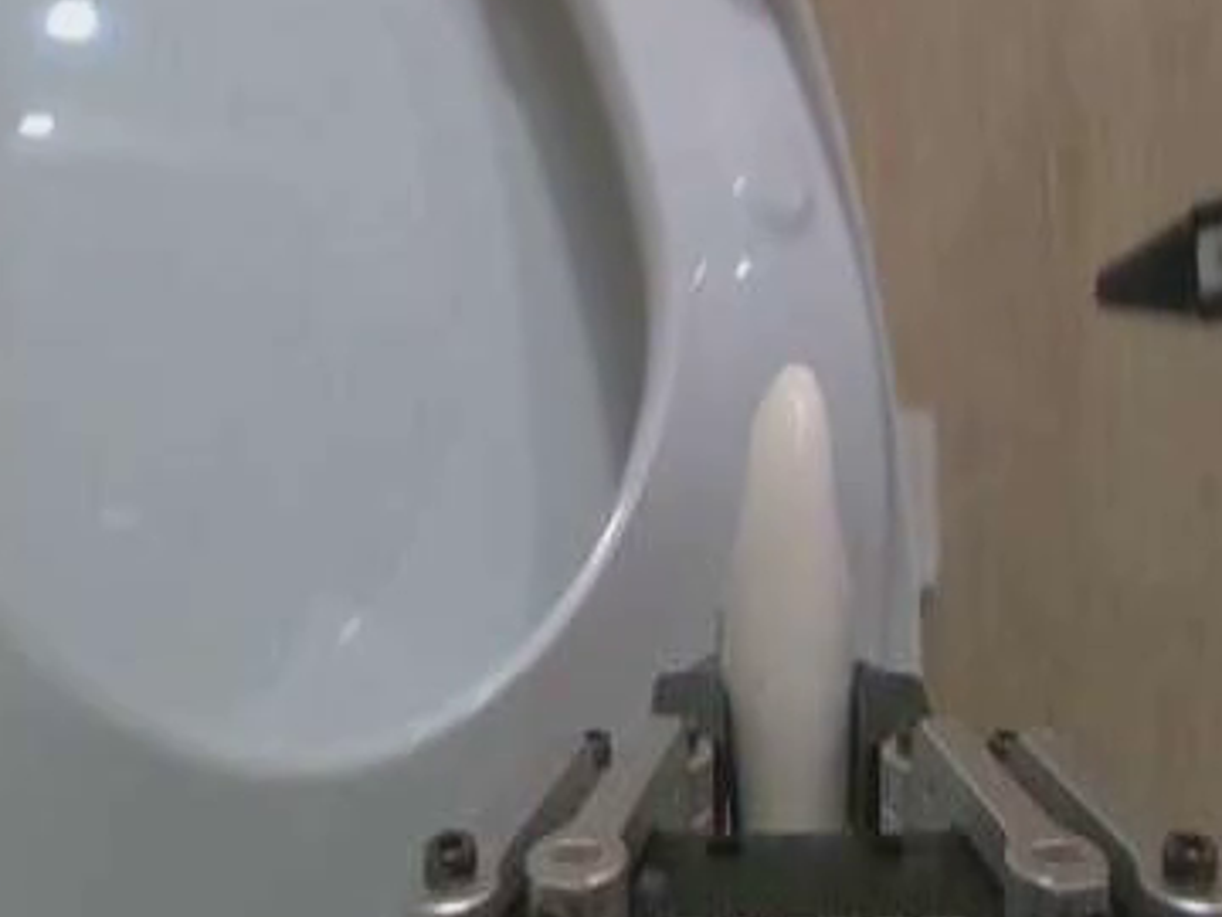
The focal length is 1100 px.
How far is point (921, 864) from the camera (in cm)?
13.9
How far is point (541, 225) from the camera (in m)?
0.370
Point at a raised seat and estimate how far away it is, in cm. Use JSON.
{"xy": [56, 823], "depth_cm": 21.7}
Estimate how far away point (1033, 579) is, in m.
0.662
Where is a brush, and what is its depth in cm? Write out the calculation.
Location: (789, 555)
Endpoints: (729, 602), (851, 597)
Span in the image = √((851 - 729)² + (602 - 597)²) = 122 px
Actual span ≈ 2.1 cm
Depth = focal length · actual span / span in the image = 1100 · 2.1 / 122 = 18.9 cm
